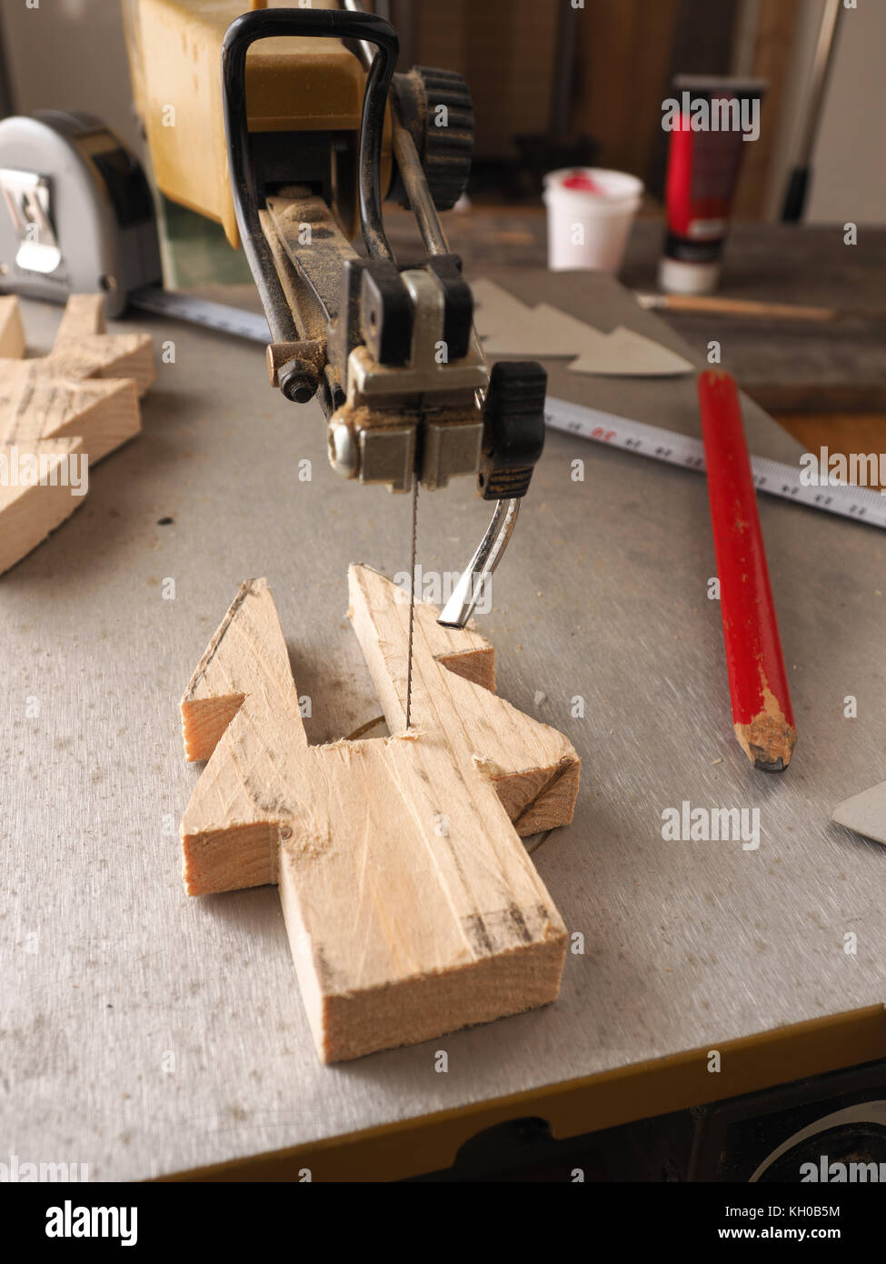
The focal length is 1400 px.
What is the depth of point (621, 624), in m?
0.373
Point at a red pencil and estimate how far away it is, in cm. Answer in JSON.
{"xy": [744, 583], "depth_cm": 36.5}
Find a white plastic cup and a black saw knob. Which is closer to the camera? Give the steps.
White plastic cup: at (589, 217), depth ≈ 62.7 cm
Black saw knob: at (437, 130), depth ≈ 34.8 cm
Compare the depths: 34.8 < 62.7
Closer: black saw knob
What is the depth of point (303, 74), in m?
0.332
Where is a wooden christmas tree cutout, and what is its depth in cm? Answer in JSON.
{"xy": [382, 824], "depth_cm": 28.8}
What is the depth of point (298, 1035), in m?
0.274
